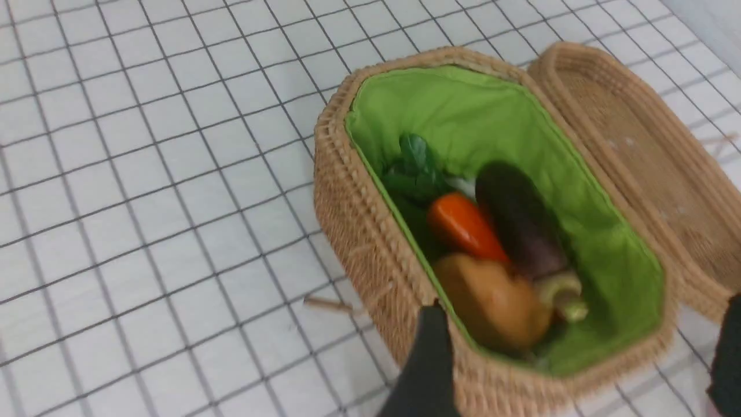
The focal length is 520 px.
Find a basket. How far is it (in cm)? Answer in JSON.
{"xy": [641, 143], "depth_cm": 51.4}
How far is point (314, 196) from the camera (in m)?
0.48
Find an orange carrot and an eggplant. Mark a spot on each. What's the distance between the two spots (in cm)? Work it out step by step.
Orange carrot: pixel (456, 220), depth ≈ 42.6 cm
Eggplant: pixel (521, 218), depth ≈ 39.8 cm
Offset in the image plane ≈ 4.5 cm
Depth offset = 42.6 - 39.8 = 2.8 cm
Total distance = √(offset in the image plane² + depth offset²) = √(4.5² + 2.8²) = 5.3 cm
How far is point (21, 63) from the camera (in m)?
0.53
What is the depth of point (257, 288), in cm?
43.3
